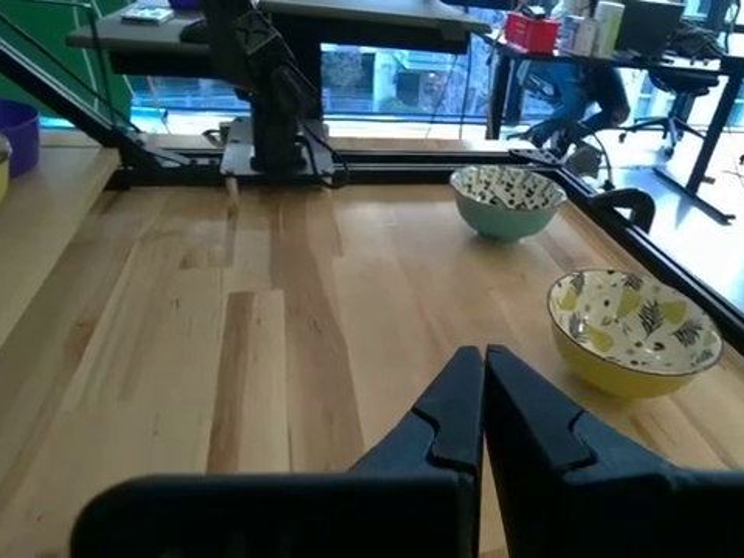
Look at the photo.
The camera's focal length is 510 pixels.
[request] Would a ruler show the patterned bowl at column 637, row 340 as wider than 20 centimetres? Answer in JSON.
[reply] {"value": false}
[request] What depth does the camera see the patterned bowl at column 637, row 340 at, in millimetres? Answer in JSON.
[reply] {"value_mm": 394}
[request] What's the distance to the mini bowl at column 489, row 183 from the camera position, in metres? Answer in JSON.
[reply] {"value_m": 0.58}
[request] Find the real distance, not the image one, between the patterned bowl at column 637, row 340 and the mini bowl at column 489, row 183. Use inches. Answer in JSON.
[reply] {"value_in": 10}
